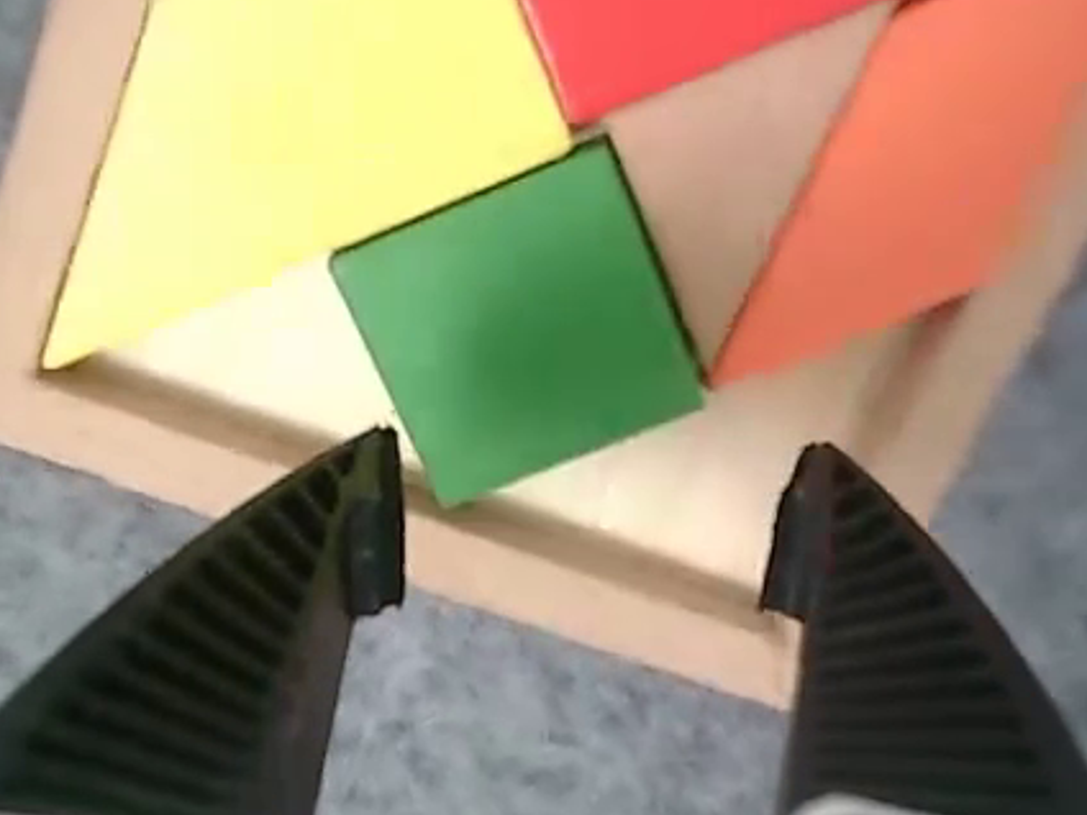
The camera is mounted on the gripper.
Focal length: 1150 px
To place the pale tan triangle at (719,147) at the yellow triangle at (337,75), the robot would have to move it horizontally to the left in the image.
For the green square to get to the yellow triangle at (337,75), it must be dragged across the image to the left.
The green square at (514,313) is offset from the wooden tray at (626,549), in the camera's directions, by 1.6 centimeters to the left, 3.3 centimeters up and 1.5 centimeters back.
The vertical direction in the picture that takes the green square to the pale tan triangle at (719,147) is up.
In image terms, the vertical direction the yellow triangle at (337,75) must move to reach the wooden tray at (626,549) is down.
